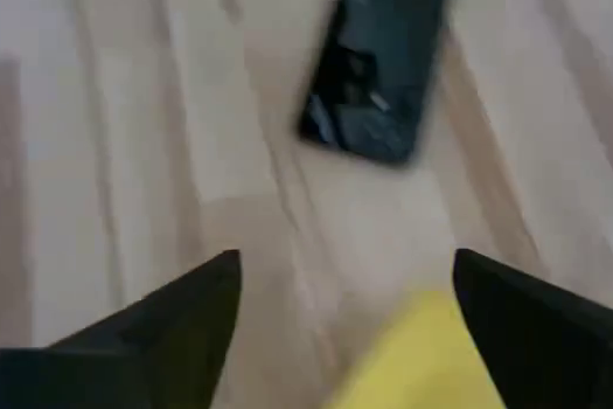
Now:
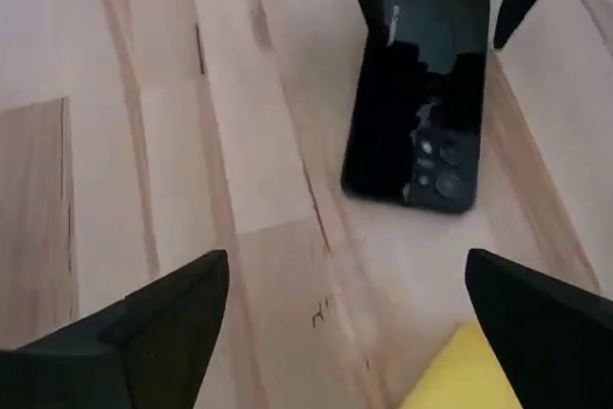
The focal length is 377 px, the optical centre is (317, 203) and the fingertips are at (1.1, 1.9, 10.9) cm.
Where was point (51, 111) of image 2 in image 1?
[1, 76]
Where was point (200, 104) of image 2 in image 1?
[164, 77]
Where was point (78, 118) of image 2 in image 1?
[31, 83]
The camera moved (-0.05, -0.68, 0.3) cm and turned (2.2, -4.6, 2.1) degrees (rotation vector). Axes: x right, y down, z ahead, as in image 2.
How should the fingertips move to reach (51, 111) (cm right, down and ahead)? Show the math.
In image 1: (1, 76)
Lens distortion: small
With the camera's turn undone = (1, 76) rotated by (-2.2, 4.6, -2.1) degrees = (49, 109)
Disparity in x = 49 - 51 = -2 px, too small to triangulate
Depth: about 22.5 cm
Right of the camera: about -16.1 cm
Down from the camera: about -5.5 cm
Offset = (right, down, depth) - fingertips = (-16.1, -5.5, 22.5) - (1.1, 1.9, 10.9) = (-17.2, -7.4, 11.6) cm
Between the fingers? no
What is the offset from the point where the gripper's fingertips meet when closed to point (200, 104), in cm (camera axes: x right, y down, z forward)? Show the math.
In image 1: (164, 77)
Lens distortion: small
With the camera's turn undone = (164, 77) rotated by (-2.2, 4.6, -2.1) degrees = (196, 101)
Disparity in x = 196 - 200 = -4 px, too small to triangulate
Depth: about 22.4 cm
Right of the camera = (x - centre x) * depth / focal length = (200 - 317) * 22.4 / 377 = -7.0 cm
Down from the camera = (y - centre y) * depth / focal length = (104 - 203) * 22.4 / 377 = -5.9 cm
Offset = (right, down, depth) - fingertips = (-7.0, -5.9, 22.4) - (1.1, 1.9, 10.9) = (-8.1, -7.8, 11.5) cm
Between the fingers? no
